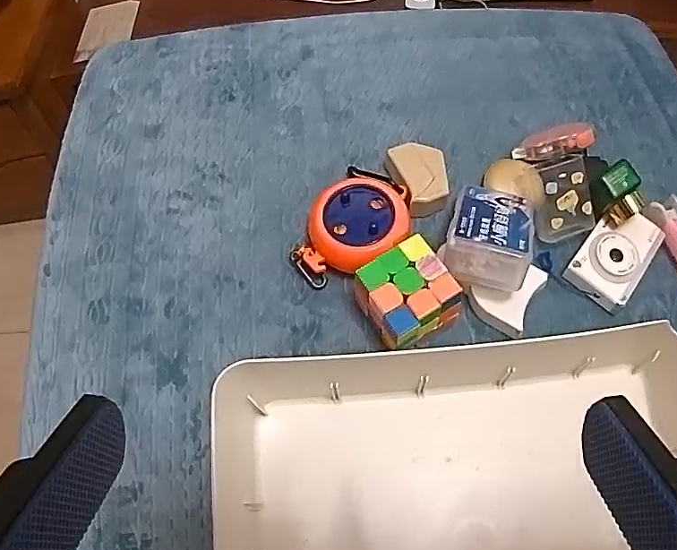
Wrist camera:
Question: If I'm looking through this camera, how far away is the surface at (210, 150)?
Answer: 478 millimetres

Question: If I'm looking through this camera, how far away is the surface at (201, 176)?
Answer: 466 millimetres

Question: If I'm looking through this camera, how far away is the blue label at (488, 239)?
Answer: 358 millimetres

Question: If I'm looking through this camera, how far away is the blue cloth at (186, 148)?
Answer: 480 millimetres

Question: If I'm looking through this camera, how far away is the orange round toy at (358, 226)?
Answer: 403 millimetres

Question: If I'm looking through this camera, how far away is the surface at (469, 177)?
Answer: 454 millimetres

